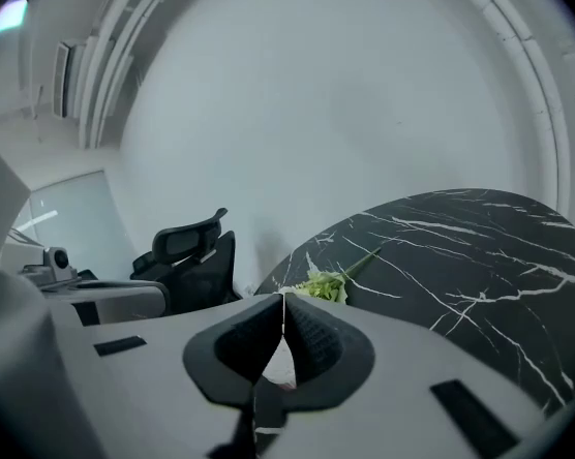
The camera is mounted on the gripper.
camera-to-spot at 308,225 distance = 82.5 centimeters.
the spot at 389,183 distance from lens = 59.7 centimeters.
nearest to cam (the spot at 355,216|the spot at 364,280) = The spot at 364,280.
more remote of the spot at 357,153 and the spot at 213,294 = The spot at 213,294.
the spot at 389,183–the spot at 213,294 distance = 102.5 centimeters.
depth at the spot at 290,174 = 74.2 centimeters.
